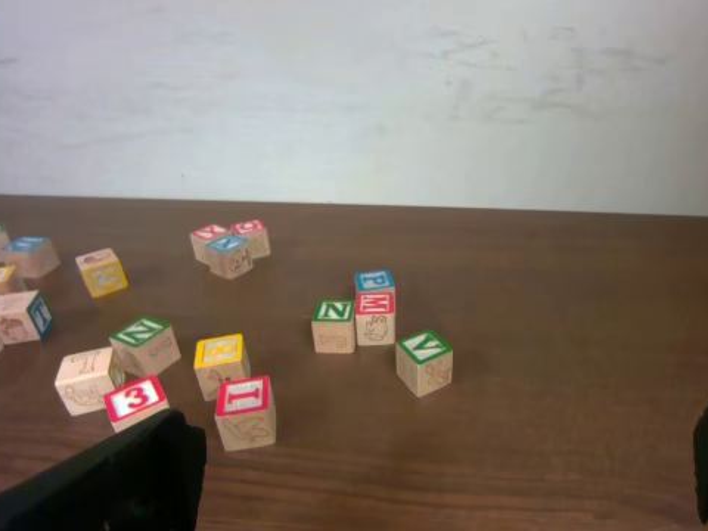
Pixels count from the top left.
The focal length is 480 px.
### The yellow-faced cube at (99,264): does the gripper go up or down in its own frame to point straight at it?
down

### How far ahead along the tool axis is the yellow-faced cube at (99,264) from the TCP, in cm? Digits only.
32

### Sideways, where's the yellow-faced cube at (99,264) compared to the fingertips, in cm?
30 left

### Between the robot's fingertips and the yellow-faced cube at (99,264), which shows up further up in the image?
the yellow-faced cube at (99,264)

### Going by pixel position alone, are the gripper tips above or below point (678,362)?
below

